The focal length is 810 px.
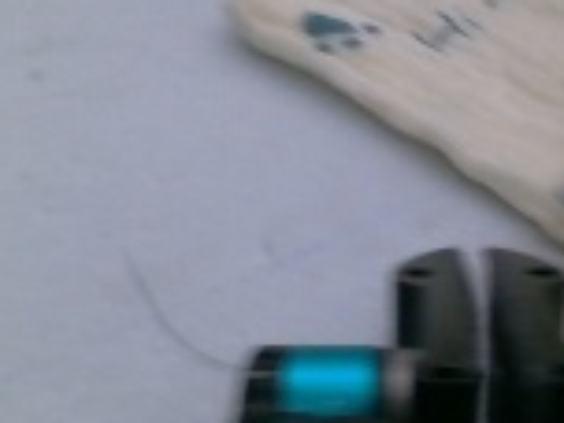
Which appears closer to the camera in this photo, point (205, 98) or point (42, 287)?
point (42, 287)

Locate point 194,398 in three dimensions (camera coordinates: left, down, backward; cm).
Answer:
(1.3, 2.9, -12.5)

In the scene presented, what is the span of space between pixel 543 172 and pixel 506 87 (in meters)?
0.033

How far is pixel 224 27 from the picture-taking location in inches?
7.29

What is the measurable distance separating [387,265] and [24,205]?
6.9cm

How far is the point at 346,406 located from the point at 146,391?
0.055 meters

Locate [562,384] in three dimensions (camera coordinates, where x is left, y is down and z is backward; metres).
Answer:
(-0.027, 0.017, -0.074)

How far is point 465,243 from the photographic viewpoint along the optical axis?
0.444ft

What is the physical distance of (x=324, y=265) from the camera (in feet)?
0.455

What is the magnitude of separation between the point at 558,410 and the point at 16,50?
152 mm

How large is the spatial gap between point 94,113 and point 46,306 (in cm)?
4.7

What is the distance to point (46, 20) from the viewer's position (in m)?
0.194

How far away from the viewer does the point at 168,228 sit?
0.488 ft

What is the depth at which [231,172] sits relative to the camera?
156 millimetres

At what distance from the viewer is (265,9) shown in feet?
0.614

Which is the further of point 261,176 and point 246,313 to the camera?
point 261,176

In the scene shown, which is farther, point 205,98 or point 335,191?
point 205,98

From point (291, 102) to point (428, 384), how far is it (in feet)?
0.325

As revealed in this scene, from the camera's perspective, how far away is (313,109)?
6.48 inches

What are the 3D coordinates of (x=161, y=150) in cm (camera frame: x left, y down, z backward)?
(2.3, -1.2, -16.2)

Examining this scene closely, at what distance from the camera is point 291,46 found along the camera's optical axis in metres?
0.178
